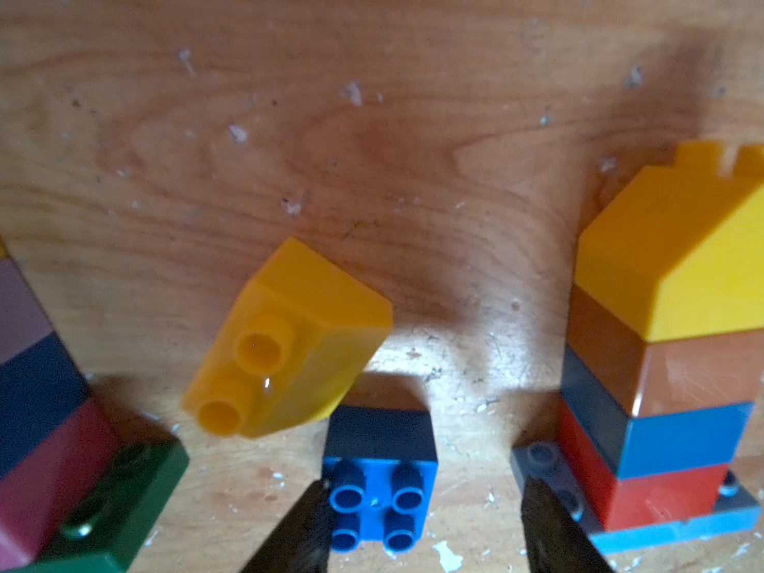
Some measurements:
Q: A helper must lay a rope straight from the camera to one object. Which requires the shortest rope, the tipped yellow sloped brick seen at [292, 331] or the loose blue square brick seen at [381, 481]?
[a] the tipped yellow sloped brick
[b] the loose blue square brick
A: a
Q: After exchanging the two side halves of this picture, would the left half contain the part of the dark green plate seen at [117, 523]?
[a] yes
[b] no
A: b
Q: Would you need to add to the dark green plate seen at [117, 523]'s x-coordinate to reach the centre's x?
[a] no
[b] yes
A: b
